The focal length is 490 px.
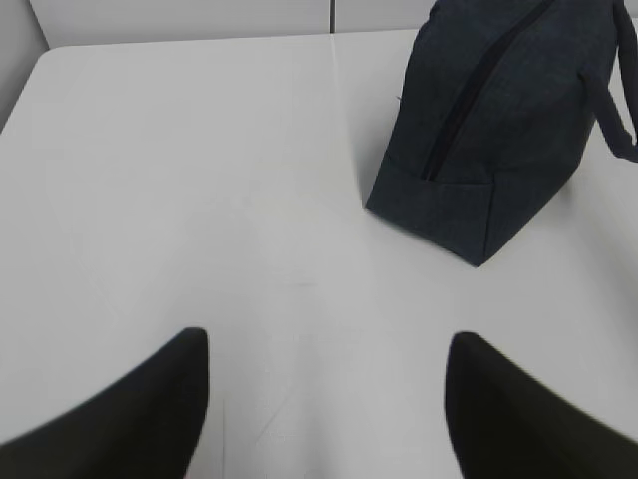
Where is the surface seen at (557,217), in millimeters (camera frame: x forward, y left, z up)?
(469, -226, 6)

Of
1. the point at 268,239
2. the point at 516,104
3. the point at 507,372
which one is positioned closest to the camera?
the point at 507,372

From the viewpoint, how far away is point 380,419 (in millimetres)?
346

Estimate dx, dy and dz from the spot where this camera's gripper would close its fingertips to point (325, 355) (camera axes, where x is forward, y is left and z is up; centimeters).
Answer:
(25.8, -0.2, -6.6)

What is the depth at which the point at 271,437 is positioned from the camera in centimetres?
33.9

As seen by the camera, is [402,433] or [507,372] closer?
[507,372]

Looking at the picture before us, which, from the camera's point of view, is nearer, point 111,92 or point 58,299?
point 58,299

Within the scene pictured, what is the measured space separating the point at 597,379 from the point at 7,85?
0.728m

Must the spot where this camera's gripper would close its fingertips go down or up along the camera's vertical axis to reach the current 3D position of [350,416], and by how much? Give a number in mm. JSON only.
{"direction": "down", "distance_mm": 101}

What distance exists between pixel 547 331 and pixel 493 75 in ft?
0.669

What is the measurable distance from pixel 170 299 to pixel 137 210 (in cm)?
11.6

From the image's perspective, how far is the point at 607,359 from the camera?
0.374m

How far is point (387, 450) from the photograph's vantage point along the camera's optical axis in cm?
33.3

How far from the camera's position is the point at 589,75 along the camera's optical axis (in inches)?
12.89

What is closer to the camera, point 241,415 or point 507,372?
point 507,372

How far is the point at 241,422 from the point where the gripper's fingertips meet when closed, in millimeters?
255

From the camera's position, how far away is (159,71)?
646 millimetres

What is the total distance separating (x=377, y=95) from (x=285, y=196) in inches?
7.94

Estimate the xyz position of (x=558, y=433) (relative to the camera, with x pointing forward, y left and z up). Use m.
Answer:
(0.075, -0.036, -0.032)

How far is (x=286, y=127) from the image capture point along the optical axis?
1.855 ft

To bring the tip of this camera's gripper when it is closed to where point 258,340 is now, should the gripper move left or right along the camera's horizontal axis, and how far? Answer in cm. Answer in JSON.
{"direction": "left", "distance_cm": 5.1}

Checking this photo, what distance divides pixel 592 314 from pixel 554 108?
0.579ft

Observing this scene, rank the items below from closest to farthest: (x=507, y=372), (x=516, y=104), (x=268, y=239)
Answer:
(x=507, y=372), (x=516, y=104), (x=268, y=239)

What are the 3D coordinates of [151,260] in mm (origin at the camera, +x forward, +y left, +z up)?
(440, 150, -33)

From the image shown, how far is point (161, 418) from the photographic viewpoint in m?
0.088

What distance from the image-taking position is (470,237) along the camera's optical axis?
1.378 ft

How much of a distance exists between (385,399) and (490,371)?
0.913ft
